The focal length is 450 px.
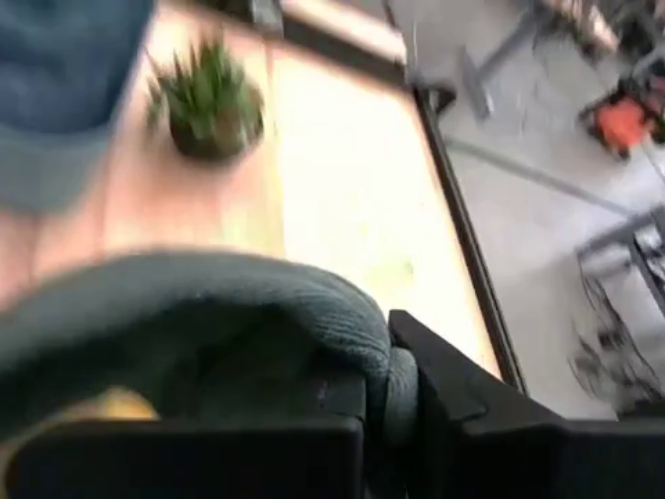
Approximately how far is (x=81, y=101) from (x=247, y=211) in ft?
0.615

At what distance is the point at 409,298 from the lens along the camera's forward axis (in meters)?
0.572

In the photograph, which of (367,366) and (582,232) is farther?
(582,232)

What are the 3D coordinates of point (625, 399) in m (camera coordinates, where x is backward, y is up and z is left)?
(-2.247, -0.760, -1.482)

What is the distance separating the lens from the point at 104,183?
1.371 ft

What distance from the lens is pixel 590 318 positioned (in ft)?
8.446

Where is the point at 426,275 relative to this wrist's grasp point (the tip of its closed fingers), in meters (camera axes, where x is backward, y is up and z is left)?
(-0.502, -0.016, -0.117)

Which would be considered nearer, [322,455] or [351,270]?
[322,455]

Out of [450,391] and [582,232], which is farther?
[582,232]

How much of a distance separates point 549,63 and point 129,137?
16.124ft

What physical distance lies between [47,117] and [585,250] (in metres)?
3.070

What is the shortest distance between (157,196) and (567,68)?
535.2cm

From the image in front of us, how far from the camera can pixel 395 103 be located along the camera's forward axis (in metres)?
0.781

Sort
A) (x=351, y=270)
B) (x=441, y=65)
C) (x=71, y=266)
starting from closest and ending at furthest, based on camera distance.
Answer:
(x=71, y=266), (x=351, y=270), (x=441, y=65)

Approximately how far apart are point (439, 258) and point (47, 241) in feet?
1.571

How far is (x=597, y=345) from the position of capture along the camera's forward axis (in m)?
2.452

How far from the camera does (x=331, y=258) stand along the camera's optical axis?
53.2 cm

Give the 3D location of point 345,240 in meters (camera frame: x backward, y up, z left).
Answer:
(-0.559, 0.011, -0.016)

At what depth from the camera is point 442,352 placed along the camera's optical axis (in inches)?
3.15

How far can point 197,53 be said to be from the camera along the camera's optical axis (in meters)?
0.414

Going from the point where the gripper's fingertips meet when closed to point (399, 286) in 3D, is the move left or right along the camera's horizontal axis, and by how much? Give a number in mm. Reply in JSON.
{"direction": "right", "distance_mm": 76}

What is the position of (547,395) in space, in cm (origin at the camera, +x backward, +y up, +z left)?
(-203.0, -66.6, -98.1)

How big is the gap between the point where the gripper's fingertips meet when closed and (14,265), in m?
0.350

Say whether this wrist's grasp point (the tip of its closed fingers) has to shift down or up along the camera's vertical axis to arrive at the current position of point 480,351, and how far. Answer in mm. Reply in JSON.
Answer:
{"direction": "down", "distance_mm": 117}

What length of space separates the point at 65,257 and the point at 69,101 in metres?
0.129

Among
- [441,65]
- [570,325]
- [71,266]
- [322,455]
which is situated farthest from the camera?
[441,65]

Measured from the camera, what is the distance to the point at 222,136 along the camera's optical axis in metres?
0.454
